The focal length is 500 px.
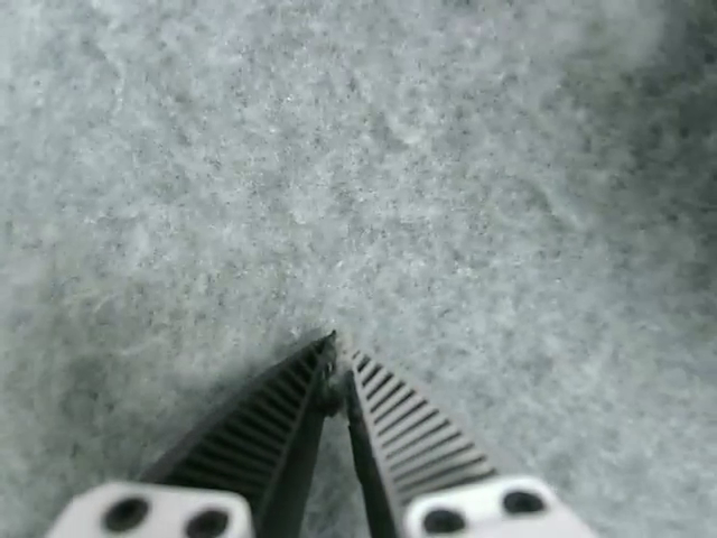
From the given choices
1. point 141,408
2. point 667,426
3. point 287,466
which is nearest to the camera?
point 287,466

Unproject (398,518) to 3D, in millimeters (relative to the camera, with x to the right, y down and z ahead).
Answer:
(6, 37, 74)

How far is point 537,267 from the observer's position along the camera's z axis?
124 mm

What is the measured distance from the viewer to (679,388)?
11.7 centimetres

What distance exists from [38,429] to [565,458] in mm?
143

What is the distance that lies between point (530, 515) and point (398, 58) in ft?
0.366

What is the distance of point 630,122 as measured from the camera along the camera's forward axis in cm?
12.3

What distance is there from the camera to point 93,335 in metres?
0.145

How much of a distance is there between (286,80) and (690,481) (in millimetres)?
141

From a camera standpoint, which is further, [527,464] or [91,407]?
[91,407]

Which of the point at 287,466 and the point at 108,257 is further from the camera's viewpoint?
the point at 108,257

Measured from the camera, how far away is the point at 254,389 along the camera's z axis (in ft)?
0.353

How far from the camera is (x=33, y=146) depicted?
0.155 metres

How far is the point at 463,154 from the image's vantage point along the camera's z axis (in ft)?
0.427

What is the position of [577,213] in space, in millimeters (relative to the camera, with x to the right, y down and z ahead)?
(54, -13, 124)

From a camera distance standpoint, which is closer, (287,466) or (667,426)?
(287,466)

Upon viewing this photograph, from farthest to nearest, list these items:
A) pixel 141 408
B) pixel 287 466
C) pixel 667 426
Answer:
pixel 141 408, pixel 667 426, pixel 287 466

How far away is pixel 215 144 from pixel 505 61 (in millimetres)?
81

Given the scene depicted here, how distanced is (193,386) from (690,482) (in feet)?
0.405

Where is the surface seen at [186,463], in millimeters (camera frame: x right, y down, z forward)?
(-29, 33, 86)

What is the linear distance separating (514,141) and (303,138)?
0.183ft

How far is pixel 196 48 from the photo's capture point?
0.147 metres

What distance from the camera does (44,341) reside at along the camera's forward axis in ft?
0.483
